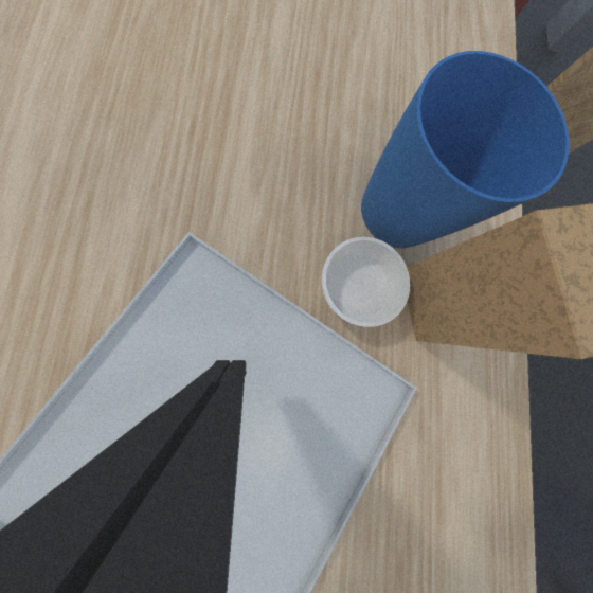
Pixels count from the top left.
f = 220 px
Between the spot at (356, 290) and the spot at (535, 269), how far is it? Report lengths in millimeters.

Approximately 114 millimeters

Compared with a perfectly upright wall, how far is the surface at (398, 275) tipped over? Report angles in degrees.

Approximately 12°

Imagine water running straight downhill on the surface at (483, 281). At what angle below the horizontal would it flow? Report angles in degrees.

Approximately 90°

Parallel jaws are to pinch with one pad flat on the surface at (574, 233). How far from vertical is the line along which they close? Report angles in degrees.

Approximately 0°

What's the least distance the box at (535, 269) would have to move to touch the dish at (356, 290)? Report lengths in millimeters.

Approximately 9 millimeters

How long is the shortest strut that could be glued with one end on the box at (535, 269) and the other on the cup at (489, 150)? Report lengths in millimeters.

Approximately 11 millimeters

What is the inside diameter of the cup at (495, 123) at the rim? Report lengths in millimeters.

Approximately 92 millimeters

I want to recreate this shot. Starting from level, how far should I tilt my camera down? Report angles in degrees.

Approximately 80°

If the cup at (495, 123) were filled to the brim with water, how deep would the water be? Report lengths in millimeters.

Approximately 96 millimeters

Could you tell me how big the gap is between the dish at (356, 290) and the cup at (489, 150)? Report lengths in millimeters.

Approximately 10 millimeters

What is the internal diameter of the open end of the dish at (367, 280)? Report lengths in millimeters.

Approximately 70 millimeters

